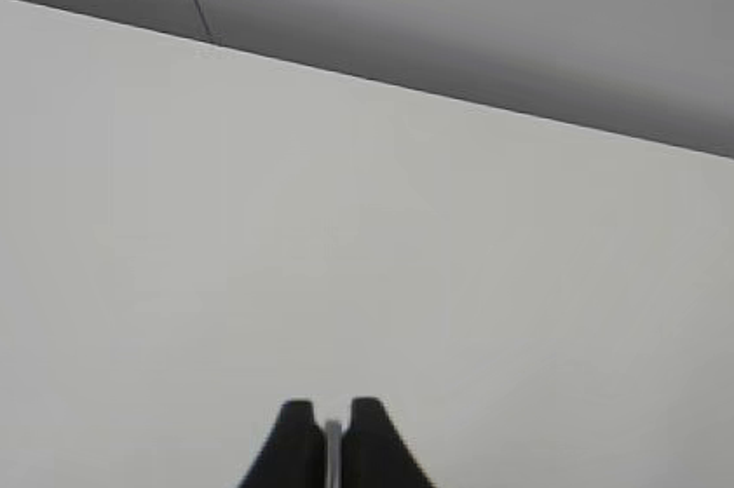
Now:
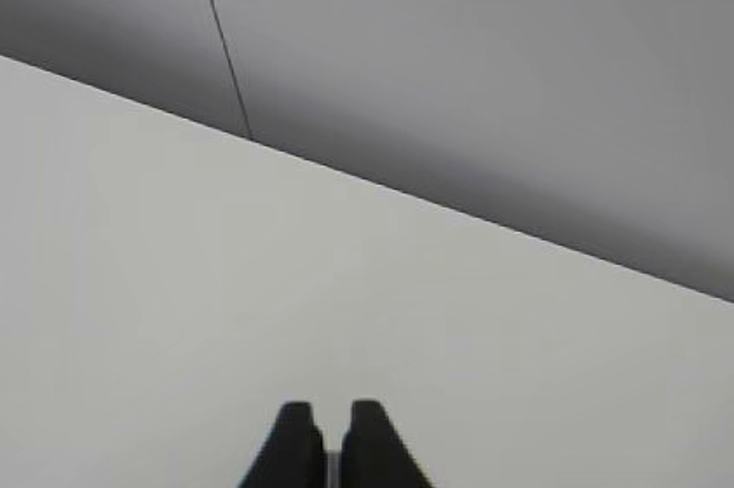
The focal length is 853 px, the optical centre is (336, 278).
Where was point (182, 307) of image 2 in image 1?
[154, 221]
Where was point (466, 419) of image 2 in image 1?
[460, 306]
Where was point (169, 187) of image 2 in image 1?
[130, 99]
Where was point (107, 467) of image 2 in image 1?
[90, 391]
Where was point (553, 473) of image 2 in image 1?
[555, 352]
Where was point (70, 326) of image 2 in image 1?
[39, 252]
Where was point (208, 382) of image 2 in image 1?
[188, 295]
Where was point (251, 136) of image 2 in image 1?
[215, 42]
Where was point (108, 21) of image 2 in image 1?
out of view
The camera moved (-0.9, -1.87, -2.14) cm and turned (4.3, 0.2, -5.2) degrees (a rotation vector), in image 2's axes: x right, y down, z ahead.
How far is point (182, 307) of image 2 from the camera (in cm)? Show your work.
Same point in image 1: (154, 221)
Lens distortion: small
Without the rotation = (154, 221) rotated by (-4.3, -0.2, 5.2) degrees = (154, 269)
Disparity in y = 269 - 307 = -38 px
Pixels from centre = 269 - 278 = -9 px
Depth = (focal length * move down - pixels from centre * move ahead) / disparity = (853 * (-1.87) - (-9) * (-2.14)) / (-38) = (-1595.11 - 19.26) / (-38) = -1614.37 / (-38) = 42.5 cm
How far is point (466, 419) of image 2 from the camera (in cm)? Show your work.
Same point in image 1: (460, 306)
Lens distortion: small
Without the rotation = (460, 306) rotated by (-4.3, -0.2, 5.2) degrees = (452, 381)
Disparity in y = 381 - 419 = -38 px
Pixels from centre = 381 - 278 = 103 px
Depth = (focal length * move down - pixels from centre * move ahead) / disparity = (853 * (-1.87) - 103 * (-2.14)) / (-38) = (-1595.11 - (-220.42)) / (-38) = -1374.69 / (-38) = 36.2 cm
